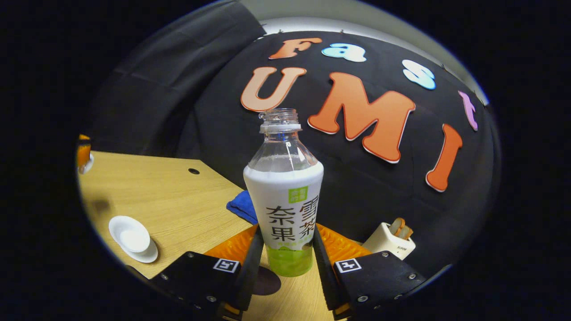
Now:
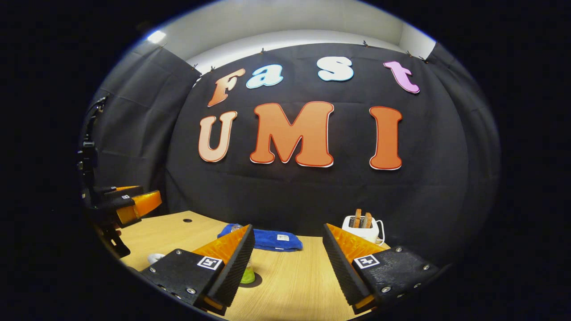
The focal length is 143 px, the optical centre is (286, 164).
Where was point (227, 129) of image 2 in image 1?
[288, 83]
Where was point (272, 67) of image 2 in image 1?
[353, 47]
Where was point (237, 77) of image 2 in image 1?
[311, 43]
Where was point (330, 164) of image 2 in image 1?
[395, 161]
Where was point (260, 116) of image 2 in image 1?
[335, 82]
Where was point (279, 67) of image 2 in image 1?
[362, 49]
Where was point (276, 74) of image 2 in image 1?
[359, 54]
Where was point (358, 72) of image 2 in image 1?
[439, 87]
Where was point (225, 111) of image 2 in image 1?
[290, 66]
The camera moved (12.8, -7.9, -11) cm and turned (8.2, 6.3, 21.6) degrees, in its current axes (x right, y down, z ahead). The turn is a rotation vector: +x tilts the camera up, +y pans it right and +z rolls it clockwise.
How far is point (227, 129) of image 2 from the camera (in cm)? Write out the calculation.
Same point in image 1: (288, 83)
Lens distortion: too large to triangulate
Depth by eye ~ 67.8 cm
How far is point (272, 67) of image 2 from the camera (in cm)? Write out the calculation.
Same point in image 1: (353, 47)
Lens distortion: too large to triangulate
Depth by eye ~ 67.4 cm
